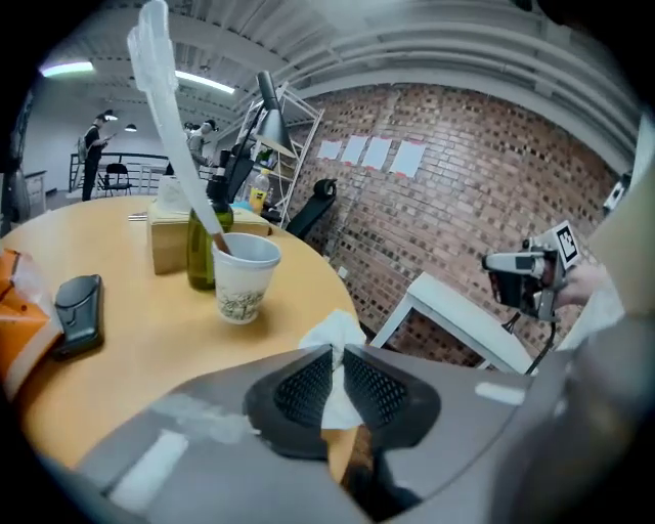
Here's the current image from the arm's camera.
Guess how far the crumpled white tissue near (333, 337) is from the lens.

About 11.5cm.

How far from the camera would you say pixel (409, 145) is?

About 100.5cm.

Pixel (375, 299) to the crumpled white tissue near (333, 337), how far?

About 127.9cm.

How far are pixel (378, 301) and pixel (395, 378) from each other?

About 131.5cm.

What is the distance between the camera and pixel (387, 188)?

About 117.5cm.

